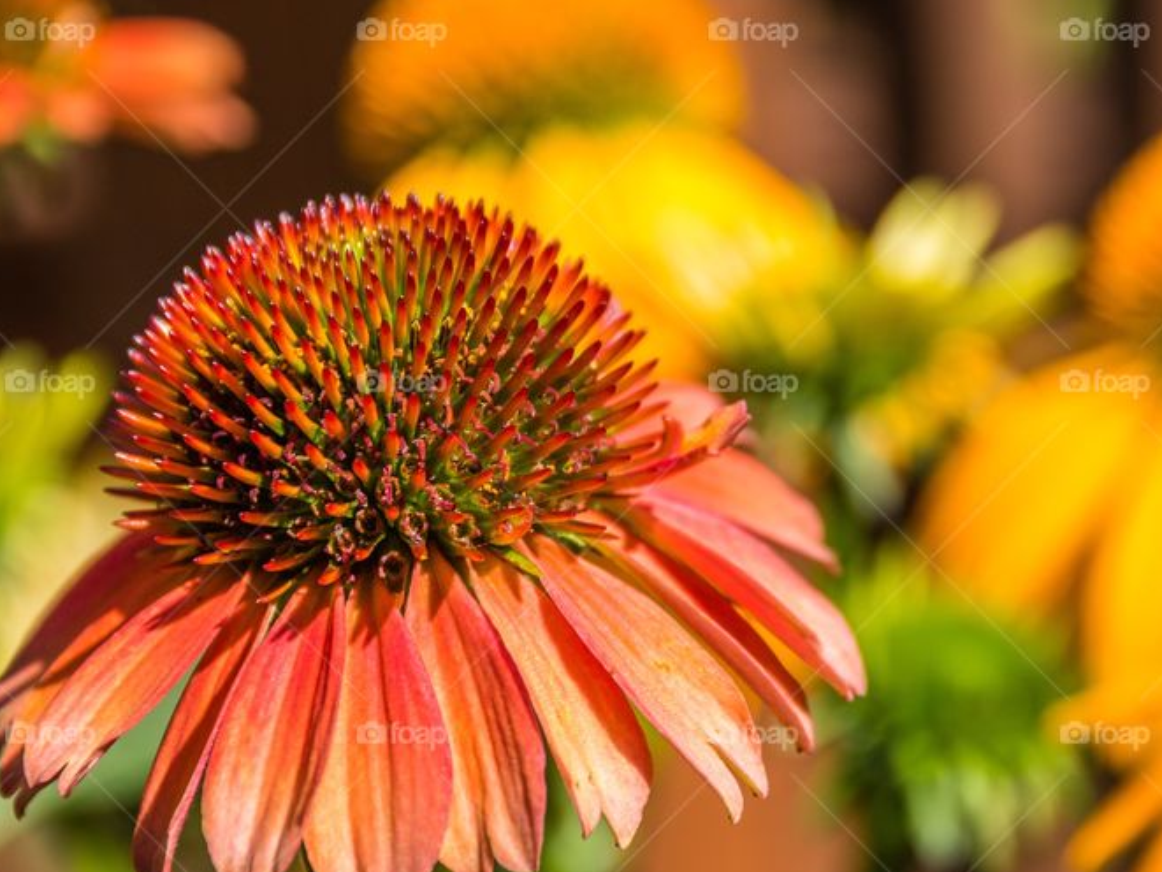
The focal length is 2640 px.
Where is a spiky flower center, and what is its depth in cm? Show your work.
Position in the image: (378, 392)
Edge pixels: (120, 419), (647, 371)
Size in the image = √((647 − 120)² + (419 − 371)²) = 529 px
Real size ≈ 4.1 cm
Distance from the camera = focal length × real size / size in the image = 2640 × 4.1 / 529 = 20.5 cm
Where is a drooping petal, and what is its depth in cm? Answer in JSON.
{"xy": [380, 770], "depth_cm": 18.3}
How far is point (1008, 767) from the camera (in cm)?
29.5
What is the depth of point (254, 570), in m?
0.200
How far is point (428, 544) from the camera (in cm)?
20.0
